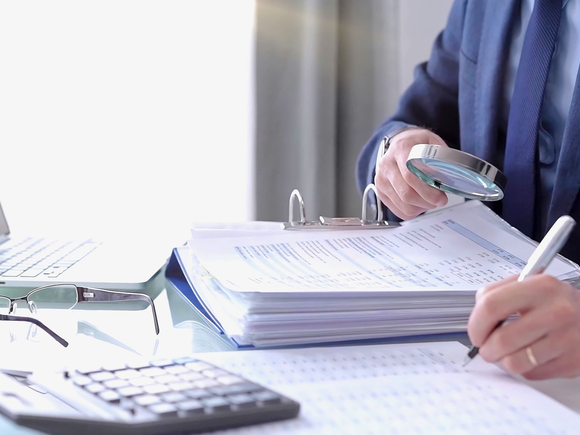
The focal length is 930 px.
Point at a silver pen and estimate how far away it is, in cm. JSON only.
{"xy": [540, 259], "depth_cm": 53.9}
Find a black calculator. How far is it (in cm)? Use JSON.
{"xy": [124, 398], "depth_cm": 44.2}
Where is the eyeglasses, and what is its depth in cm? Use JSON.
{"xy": [44, 300], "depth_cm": 72.7}
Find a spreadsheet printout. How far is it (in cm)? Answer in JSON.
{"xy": [397, 406], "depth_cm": 46.4}
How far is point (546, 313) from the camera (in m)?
0.49
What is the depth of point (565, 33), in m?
0.82
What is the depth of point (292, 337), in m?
0.56
